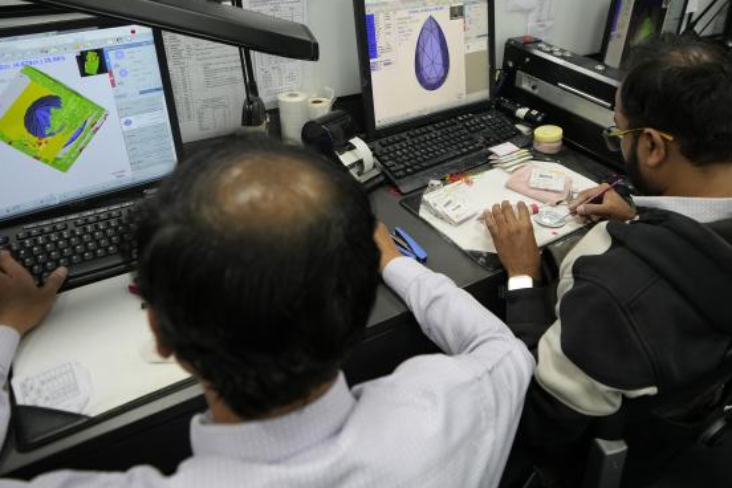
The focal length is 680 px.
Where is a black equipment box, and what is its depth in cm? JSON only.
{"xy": [564, 92], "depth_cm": 180.1}
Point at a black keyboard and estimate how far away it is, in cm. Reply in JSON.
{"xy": [442, 147], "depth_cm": 165.2}
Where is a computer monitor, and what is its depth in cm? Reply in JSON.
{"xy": [28, 120], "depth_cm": 113.7}
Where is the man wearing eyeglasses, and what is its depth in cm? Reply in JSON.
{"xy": [667, 252], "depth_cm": 102.4}
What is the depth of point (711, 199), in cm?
118.5
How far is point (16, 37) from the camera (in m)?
1.088
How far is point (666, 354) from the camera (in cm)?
100.1
